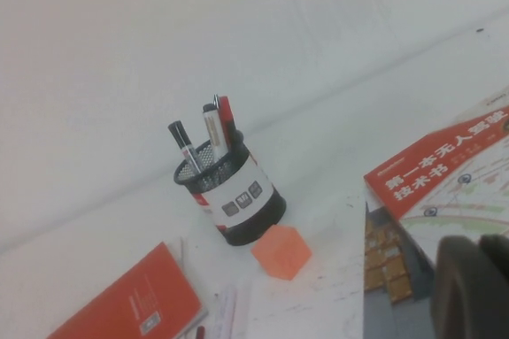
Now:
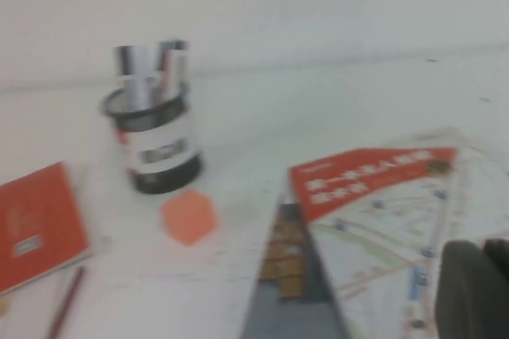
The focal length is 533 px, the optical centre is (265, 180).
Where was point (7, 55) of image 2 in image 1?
[94, 166]
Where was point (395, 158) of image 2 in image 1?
[469, 130]
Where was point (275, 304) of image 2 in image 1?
[389, 310]
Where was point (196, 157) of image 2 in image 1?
[274, 198]
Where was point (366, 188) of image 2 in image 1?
[447, 169]
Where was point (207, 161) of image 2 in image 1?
[285, 198]
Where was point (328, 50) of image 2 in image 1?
[373, 56]
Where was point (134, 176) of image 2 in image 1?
[224, 232]
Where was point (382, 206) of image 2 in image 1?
[469, 179]
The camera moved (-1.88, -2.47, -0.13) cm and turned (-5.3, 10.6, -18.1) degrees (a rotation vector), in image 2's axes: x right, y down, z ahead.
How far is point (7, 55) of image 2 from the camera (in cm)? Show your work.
Match in image 1: (94, 166)
Lens distortion: small
Corrected for the turn = (94, 166) rotated by (5.3, -10.6, 18.1) degrees = (-2, 40)
Disparity in y = 40 − 55 = -15 px
Pixels from centre = 40 − 180 = -140 px
Depth = (focal length × move down − pixels from centre × move ahead) ÷ disparity = (533 × (-2.47) − (-140) × (-0.13)) ÷ (-15) = (-1316.51 − 18.2) ÷ (-15) = -1334.71 ÷ (-15) = 89.0 cm
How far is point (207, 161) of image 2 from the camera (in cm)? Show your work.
Match in image 1: (285, 198)
Lens distortion: small
Corrected for the turn = (285, 198) rotated by (5.3, -10.6, 18.1) degrees = (188, 139)
Disparity in y = 139 − 161 = -22 px
Pixels from centre = 139 − 180 = -41 px
Depth = (focal length × move down − pixels from centre × move ahead) ÷ disparity = (533 × (-2.47) − (-41) × (-0.13)) ÷ (-22) = (-1316.51 − 5.33) ÷ (-22) = -1321.84 ÷ (-22) = 60.1 cm
